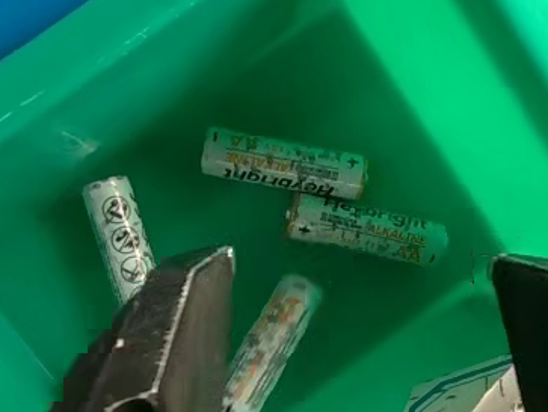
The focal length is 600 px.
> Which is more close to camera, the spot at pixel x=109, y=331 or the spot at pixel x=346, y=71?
the spot at pixel x=109, y=331
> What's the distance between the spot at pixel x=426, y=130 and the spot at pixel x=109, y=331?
about 0.131 m
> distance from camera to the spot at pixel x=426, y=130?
about 0.179 m
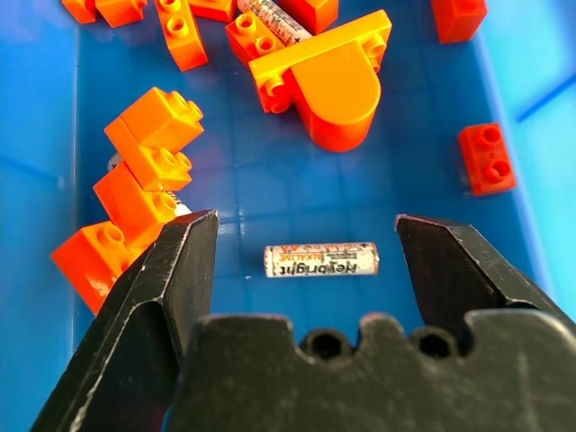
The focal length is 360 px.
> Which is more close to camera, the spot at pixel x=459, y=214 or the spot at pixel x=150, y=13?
the spot at pixel x=459, y=214
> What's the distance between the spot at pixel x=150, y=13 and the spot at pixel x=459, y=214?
about 0.183 m
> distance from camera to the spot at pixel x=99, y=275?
about 0.123 m
